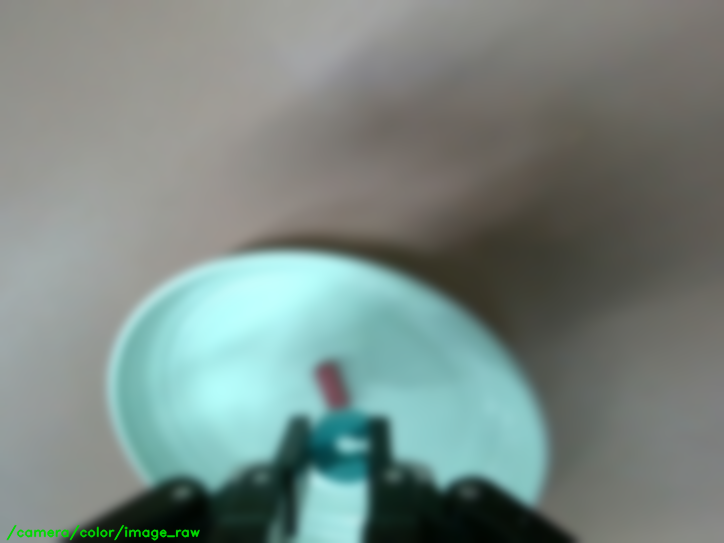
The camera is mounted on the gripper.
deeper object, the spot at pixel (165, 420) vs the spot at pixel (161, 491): spot at pixel (165, 420)
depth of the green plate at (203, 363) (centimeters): 20.7
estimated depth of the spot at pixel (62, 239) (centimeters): 19.5
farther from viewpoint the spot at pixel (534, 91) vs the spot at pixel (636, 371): spot at pixel (636, 371)
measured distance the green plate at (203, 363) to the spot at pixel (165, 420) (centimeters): 4.0
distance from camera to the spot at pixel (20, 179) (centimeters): 18.5
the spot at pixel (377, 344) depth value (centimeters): 18.6
